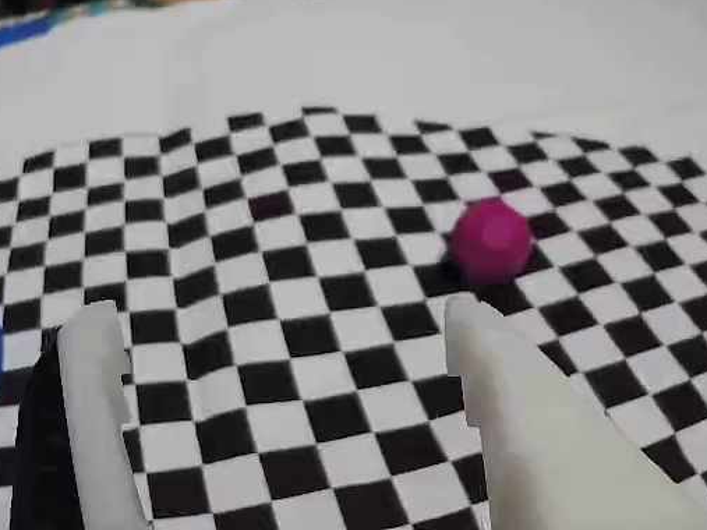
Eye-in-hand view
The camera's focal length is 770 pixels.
The true width of the small magenta-pink faceted ball is 0.032 m.
